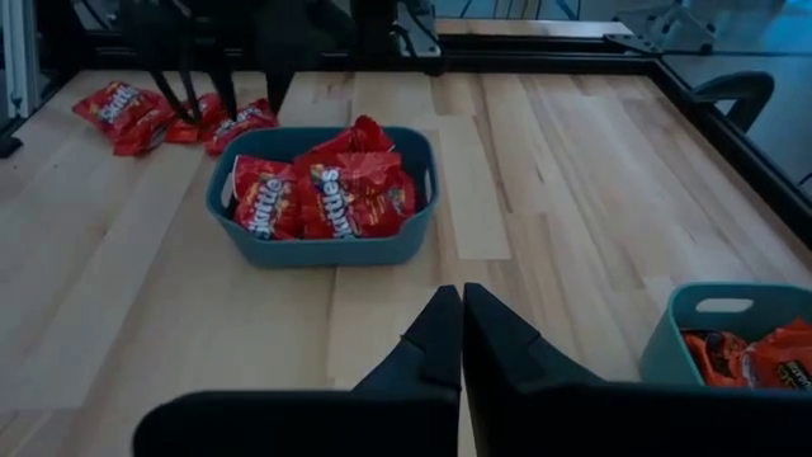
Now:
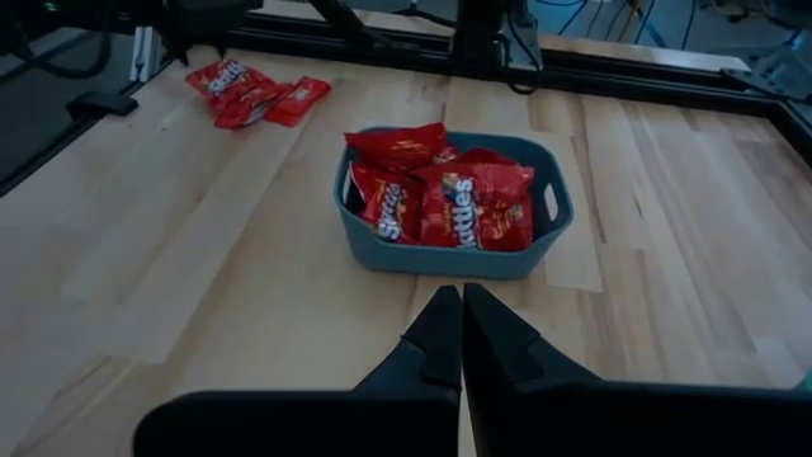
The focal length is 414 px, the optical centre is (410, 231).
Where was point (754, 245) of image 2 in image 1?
[641, 194]
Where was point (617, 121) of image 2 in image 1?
[516, 95]
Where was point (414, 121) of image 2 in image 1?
[319, 121]
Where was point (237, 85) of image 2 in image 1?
[132, 109]
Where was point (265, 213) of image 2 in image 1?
[177, 237]
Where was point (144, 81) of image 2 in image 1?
[25, 117]
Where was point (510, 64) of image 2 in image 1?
[411, 53]
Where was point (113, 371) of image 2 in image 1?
[25, 426]
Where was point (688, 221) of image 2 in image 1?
[584, 181]
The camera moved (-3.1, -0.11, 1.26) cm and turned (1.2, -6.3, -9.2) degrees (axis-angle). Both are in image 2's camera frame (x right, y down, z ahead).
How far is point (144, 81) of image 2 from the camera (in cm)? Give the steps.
Match in image 1: (25, 117)
Lens distortion: small
With the camera's turn undone = (25, 117) rotated by (-1.2, 6.3, 9.2) degrees = (124, 84)
Parallax in x = 124 − 144 = -20 px
Pixels from centre = 124 − 410 = -286 px
Depth = (focal length × move right − pixels from centre × move ahead) / parallax = (414 × (-3.1) − (-286) × 1.26) / (-20) = (-1283.4 − (-360.36)) / (-20) = -923.04 / (-20) = 46.2 cm
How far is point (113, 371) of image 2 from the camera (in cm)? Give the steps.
Match in image 1: (25, 426)
Lens distortion: small
With the camera's turn undone = (25, 426) rotated by (-1.2, 6.3, 9.2) degrees = (76, 363)
Parallax in x = 76 − 113 = -37 px
Pixels from centre = 76 − 410 = -334 px
Depth = (focal length × move right − pixels from centre × move ahead) / parallax = (414 × (-3.1) − (-334) × 1.26) / (-37) = (-1283.4 − (-420.84)) / (-37) = -862.56 / (-37) = 23.3 cm
